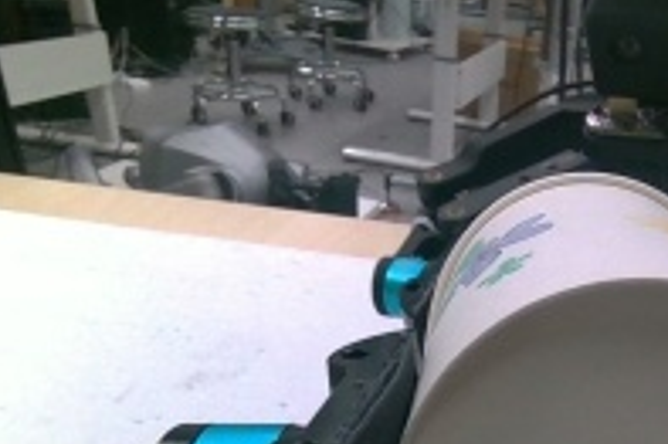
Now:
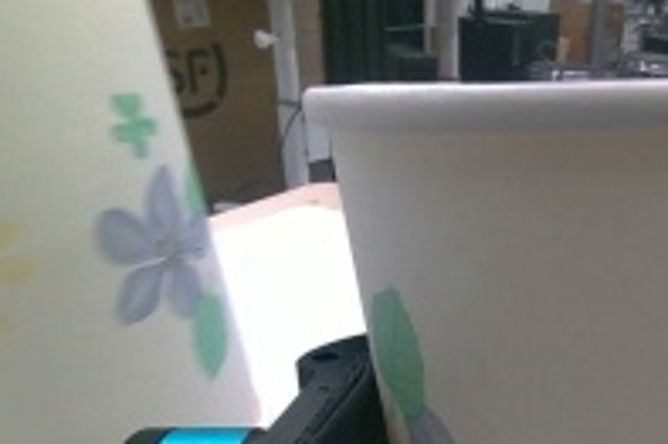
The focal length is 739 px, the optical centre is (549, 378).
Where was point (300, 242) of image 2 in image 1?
out of view
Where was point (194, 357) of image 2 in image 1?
out of view
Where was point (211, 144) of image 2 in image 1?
out of view
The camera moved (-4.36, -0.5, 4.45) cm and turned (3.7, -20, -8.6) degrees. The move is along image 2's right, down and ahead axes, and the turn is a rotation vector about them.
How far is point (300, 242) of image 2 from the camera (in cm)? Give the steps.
Match in image 1: out of view, so can't triangulate
Depth: about 48.9 cm
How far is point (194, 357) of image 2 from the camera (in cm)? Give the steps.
Match in image 1: out of view, so can't triangulate
Depth: about 11.6 cm
